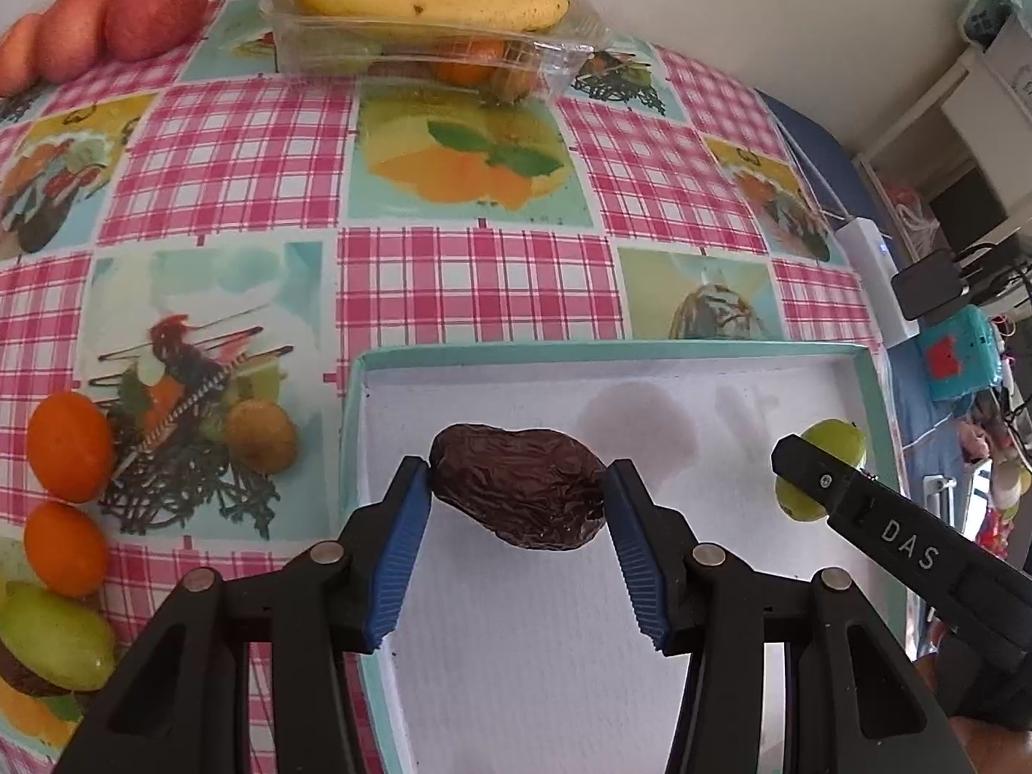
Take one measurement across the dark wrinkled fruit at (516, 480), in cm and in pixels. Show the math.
Real size ≈ 3.3 cm
Opposite edges: (513, 545), (520, 430)
Apparent size = √((520 − 513)² + (545 − 430)²) = 115 px
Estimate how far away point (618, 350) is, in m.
0.166
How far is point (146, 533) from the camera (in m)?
0.113
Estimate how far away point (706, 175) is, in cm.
26.6
